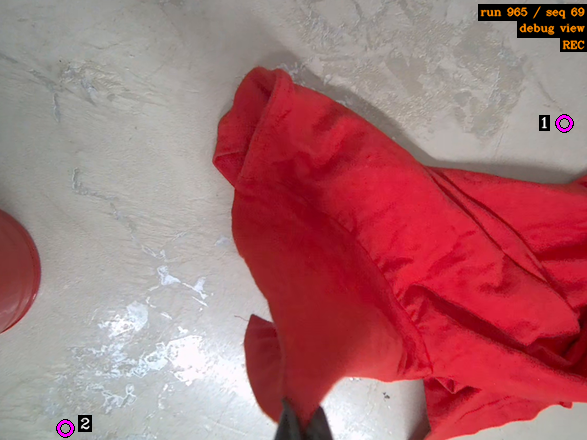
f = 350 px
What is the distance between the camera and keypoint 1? Approximately 30.7 centimetres
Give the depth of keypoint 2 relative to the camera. Approximately 27.0 centimetres
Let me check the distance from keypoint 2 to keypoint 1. Approximately 47.5 centimetres
